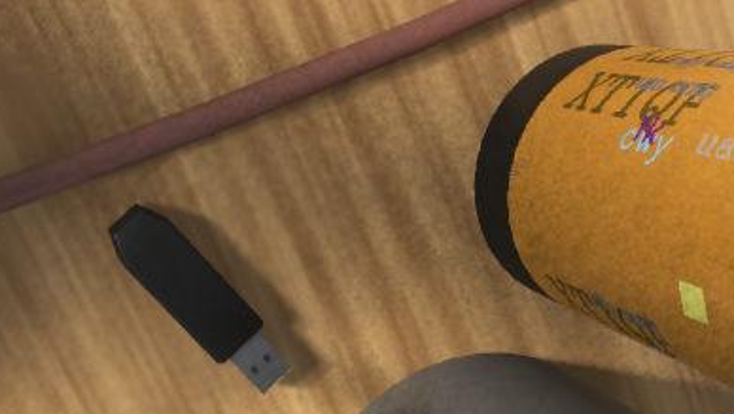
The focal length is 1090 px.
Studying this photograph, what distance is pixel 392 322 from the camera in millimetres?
243

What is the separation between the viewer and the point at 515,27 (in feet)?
0.792

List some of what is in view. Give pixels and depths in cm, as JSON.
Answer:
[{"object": "plug", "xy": [195, 293], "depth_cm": 21.4}]

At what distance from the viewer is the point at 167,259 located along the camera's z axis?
210 mm

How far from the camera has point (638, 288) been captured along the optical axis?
0.194 m

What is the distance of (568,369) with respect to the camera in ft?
0.862
